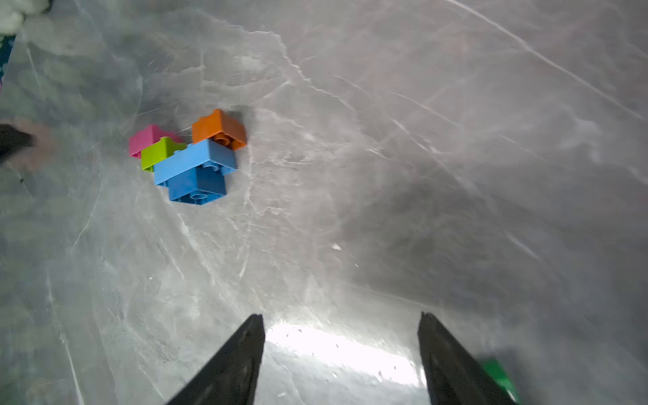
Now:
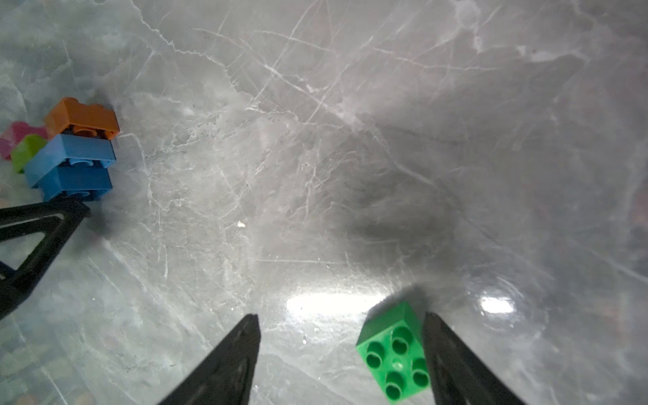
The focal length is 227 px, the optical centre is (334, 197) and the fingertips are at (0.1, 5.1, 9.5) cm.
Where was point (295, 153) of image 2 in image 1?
[407, 199]
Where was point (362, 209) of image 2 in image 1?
[465, 264]
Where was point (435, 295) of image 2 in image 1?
[527, 361]
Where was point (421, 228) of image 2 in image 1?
[521, 296]
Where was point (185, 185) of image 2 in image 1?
[287, 197]
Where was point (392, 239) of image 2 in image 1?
[491, 298]
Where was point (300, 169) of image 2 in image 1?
[409, 213]
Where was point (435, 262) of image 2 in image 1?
[532, 331]
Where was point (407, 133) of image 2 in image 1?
[520, 209]
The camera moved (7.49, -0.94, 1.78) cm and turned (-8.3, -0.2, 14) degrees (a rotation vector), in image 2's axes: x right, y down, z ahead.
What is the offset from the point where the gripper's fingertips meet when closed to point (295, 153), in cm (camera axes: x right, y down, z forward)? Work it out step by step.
Same point in image 1: (407, 199)
Lens distortion: small
Without the rotation = (407, 199) rotated by (8.3, 0.2, -14) degrees = (403, 148)
Shift in x = 403 - 295 = 108 px
Pixels from centre = 403 - 334 = 69 px
Depth = (focal length · move right - pixels from centre · move ahead) / shift = (227 · 7.49 - 69 · 1.78) / 108 = (1700.23 - 122.82) / 108 = 1577.41 / 108 = 14.6 cm
Right of the camera ≈ -2.5 cm
Down from the camera ≈ -2.6 cm
Offset = (right, down, depth) - fingertips = (-2.5, -2.6, 14.6) - (0.1, 5.1, 9.5) = (-2.6, -7.7, 5.1) cm
Between the fingers? no
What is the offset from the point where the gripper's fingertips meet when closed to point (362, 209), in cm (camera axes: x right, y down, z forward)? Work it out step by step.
Same point in image 1: (465, 264)
Lens distortion: small
Without the rotation = (465, 264) rotated by (8.3, 0.2, -14) degrees = (471, 197)
Shift in x = 471 - 362 = 109 px
Pixels from centre = 471 - 334 = 137 px
Depth = (focal length · move right - pixels from centre · move ahead) / shift = (227 · 7.49 - 137 · 1.78) / 109 = (1700.23 - 243.86) / 109 = 1456.37 / 109 = 13.4 cm
Right of the camera = (x - centre x) · depth / focal length = (362 - 334) · 13.4 / 227 = 1.7 cm
Down from the camera = (y - centre y) · depth / focal length = (209 - 197) · 13.4 / 227 = 0.7 cm
Offset = (right, down, depth) - fingertips = (1.7, 0.7, 13.4) - (0.1, 5.1, 9.5) = (1.6, -4.4, 3.9) cm
Between the fingers? no
